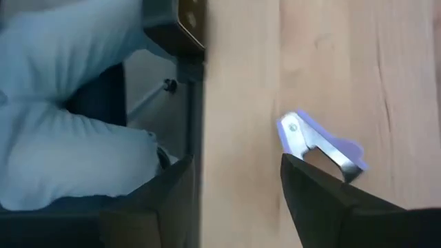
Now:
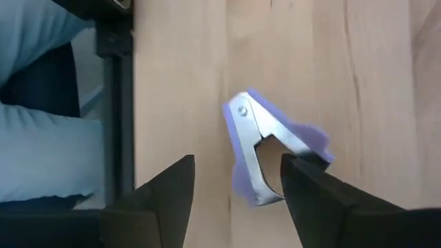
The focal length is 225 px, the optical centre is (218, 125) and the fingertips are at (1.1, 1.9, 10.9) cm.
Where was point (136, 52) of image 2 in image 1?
[207, 78]
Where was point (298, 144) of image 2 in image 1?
[338, 153]
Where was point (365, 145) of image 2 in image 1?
[395, 158]
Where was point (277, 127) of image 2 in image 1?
[321, 141]
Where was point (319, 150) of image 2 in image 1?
[355, 159]
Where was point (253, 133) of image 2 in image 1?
[301, 144]
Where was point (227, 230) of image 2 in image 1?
[275, 222]
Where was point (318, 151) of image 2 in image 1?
[354, 159]
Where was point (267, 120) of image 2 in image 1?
[312, 135]
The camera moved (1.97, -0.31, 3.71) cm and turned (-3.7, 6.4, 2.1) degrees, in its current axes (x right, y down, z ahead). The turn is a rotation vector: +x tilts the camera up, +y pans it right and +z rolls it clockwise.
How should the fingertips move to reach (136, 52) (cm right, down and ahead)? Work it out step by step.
In image 1: (207, 78)
Lens distortion: small
Corrected for the turn = (207, 78) rotated by (3.7, -6.4, -2.1) degrees = (179, 63)
Shift in x = 179 - 136 = 43 px
Pixels from centre = 179 - 218 = -39 px
Depth = (focal length * move right - pixels from centre * move ahead) / shift = (225 * 1.97 - (-39) * 3.71) / 43 = (443.25 - (-144.69)) / 43 = 587.94 / 43 = 13.7 cm
Right of the camera = (x - centre x) * depth / focal length = (136 - 218) * 13.7 / 225 = -5.0 cm
Down from the camera = (y - centre y) * depth / focal length = (52 - 125) * 13.7 / 225 = -4.4 cm
Offset = (right, down, depth) - fingertips = (-5.0, -4.4, 13.7) - (1.1, 1.9, 10.9) = (-6.1, -6.3, 2.8) cm
If I closed now, would that point be between the fingertips? no
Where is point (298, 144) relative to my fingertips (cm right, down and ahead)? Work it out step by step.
In image 1: (338, 153)
Lens distortion: small
Corrected for the turn = (338, 153) rotated by (3.7, -6.4, -2.1) degrees = (308, 134)
Shift in x = 308 - 298 = 10 px
Pixels from centre = 308 - 218 = 90 px
Depth = (focal length * move right - pixels from centre * move ahead) / shift = (225 * 1.97 - 90 * 3.71) / 10 = (443.25 - 333.9) / 10 = 109.35 / 10 = 10.9 cm
Right of the camera = (x - centre x) * depth / focal length = (298 - 218) * 10.9 / 225 = 3.9 cm
Down from the camera = (y - centre y) * depth / focal length = (144 - 125) * 10.9 / 225 = 0.9 cm
Offset = (right, down, depth) - fingertips = (3.9, 0.9, 10.9) - (1.1, 1.9, 10.9) = (2.8, -1.0, 0.0) cm
If I closed now, would that point be between the fingertips? maybe
